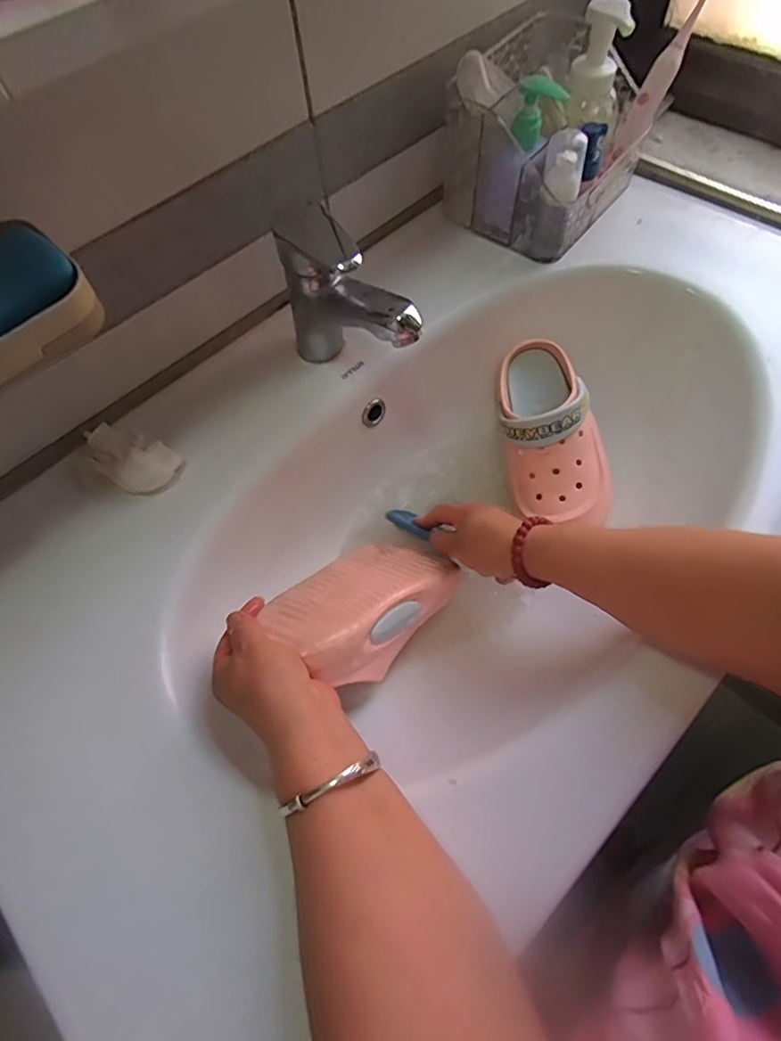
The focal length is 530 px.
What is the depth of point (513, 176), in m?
0.470
